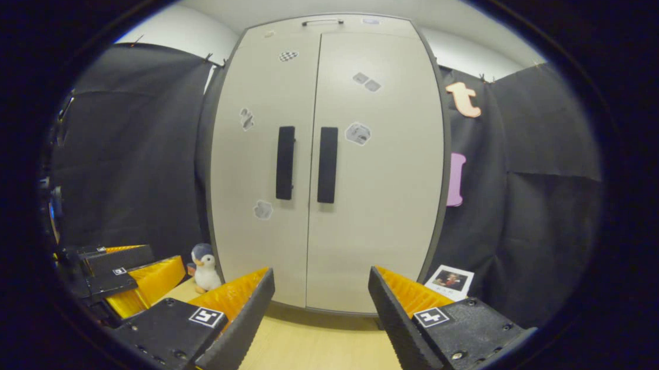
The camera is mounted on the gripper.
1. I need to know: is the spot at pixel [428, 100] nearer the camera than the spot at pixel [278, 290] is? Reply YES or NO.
YES
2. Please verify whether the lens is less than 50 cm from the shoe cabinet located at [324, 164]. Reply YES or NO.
YES
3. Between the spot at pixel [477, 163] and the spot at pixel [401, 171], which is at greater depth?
It's the spot at pixel [477, 163].
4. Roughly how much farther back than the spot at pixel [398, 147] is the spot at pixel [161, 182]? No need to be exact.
My estimate is 37 cm.
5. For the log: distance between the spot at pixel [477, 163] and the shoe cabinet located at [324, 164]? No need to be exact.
About 85 cm, straight-line.
